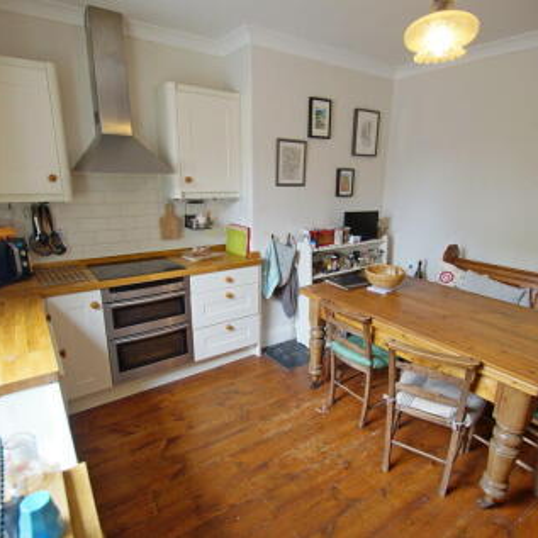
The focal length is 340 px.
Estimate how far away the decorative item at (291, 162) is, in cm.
307.8
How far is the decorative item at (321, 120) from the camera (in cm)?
308.5
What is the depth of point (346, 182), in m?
3.427
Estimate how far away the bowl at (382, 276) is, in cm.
268.0
